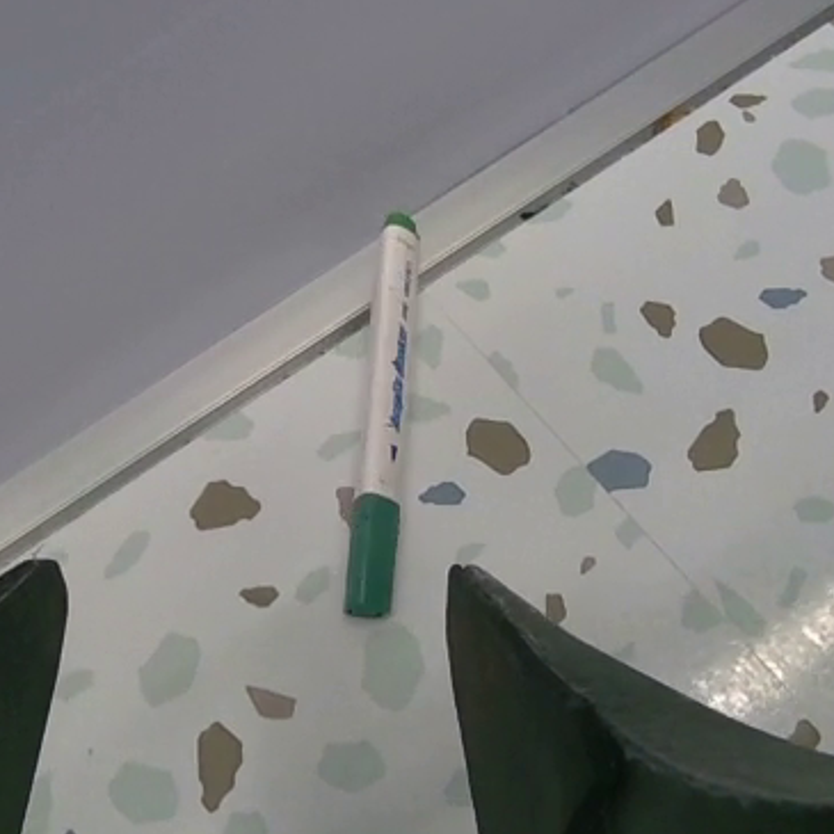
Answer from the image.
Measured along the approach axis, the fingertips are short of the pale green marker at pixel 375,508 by 6.2cm.
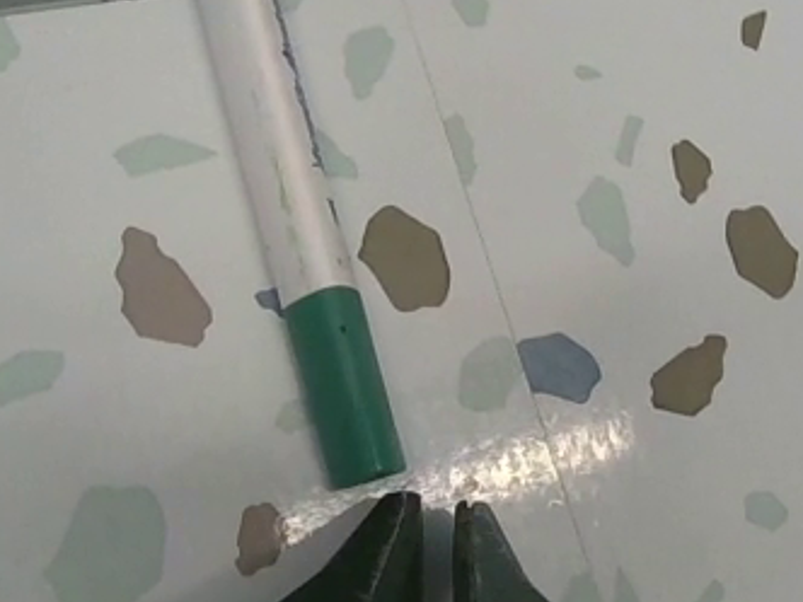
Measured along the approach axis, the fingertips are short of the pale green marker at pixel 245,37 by 6.0cm.
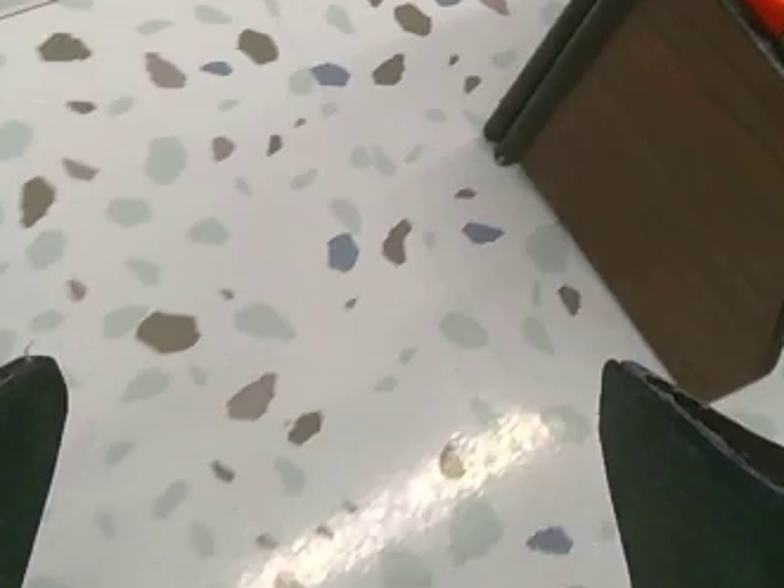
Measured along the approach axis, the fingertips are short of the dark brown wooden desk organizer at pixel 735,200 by 11.5cm.
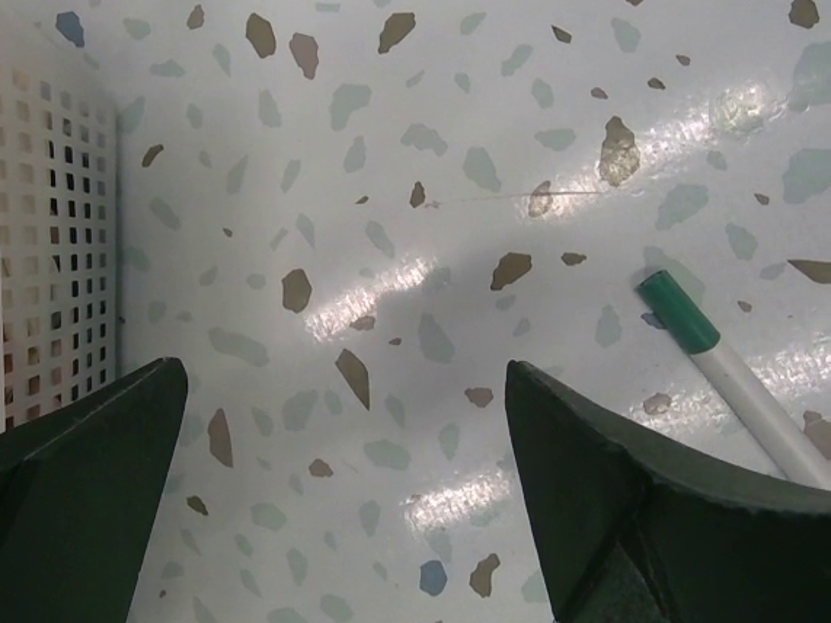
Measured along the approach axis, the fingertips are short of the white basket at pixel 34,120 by 9.3cm.
